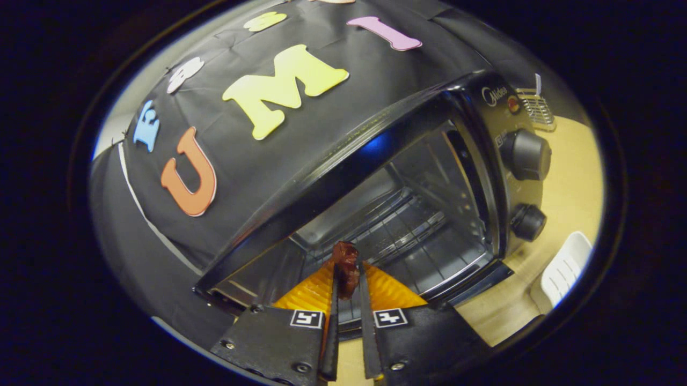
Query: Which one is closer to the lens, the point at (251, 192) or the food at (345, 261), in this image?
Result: The food at (345, 261)
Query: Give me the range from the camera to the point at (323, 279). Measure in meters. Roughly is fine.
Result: 0.11 meters
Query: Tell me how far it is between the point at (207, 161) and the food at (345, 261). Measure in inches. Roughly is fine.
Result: 23 inches
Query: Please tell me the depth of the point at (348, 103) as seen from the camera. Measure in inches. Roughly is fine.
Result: 16 inches
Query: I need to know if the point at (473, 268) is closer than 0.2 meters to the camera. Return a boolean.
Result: True
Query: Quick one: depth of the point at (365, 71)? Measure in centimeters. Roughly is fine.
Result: 38 centimeters
